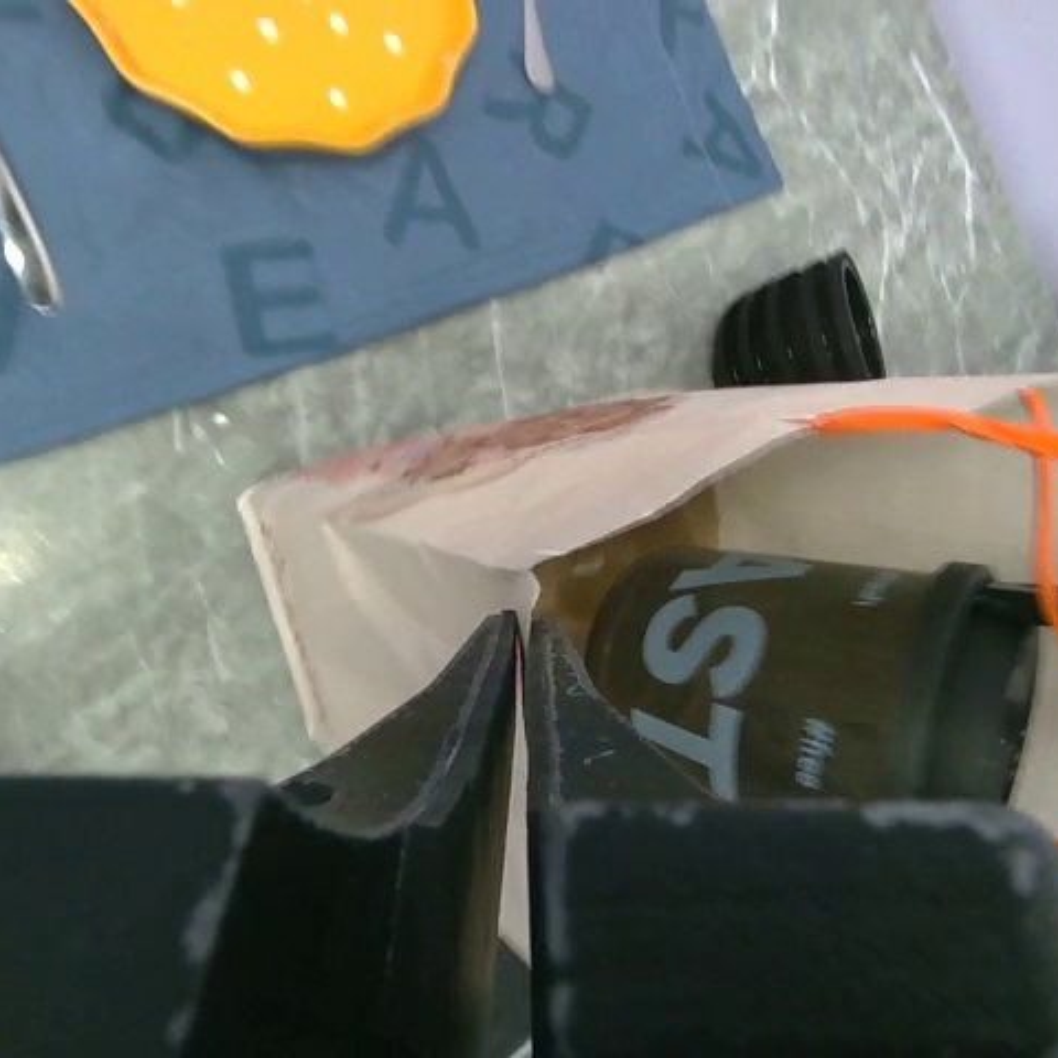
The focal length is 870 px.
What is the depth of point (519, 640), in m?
0.134
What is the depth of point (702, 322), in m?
0.508
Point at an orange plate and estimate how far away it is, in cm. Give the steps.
Pixel: (331, 76)
Edge pixels: (124, 76), (457, 76)
Apparent size = 457 - 124 = 333 px
True size ≈ 15.3 cm
Depth = focal length · true size / apparent size = 870 · 15.3 / 333 = 40.0 cm
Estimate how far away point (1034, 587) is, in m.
0.188
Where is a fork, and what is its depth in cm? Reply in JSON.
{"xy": [18, 236], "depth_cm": 35.3}
